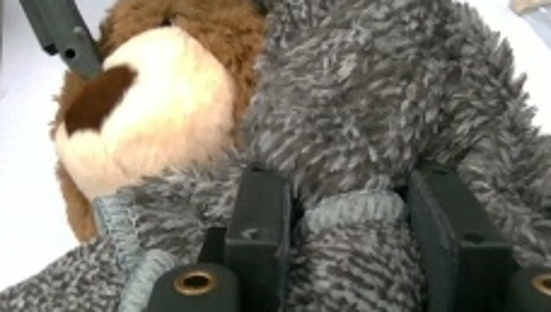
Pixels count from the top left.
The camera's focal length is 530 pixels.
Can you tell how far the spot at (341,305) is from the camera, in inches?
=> 3.0 inches
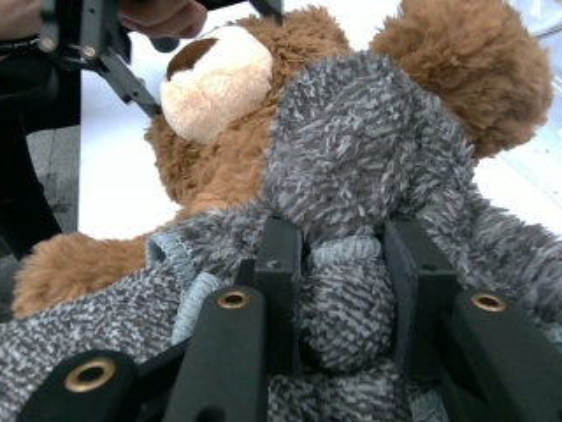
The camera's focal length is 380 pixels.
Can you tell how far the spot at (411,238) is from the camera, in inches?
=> 3.2 inches
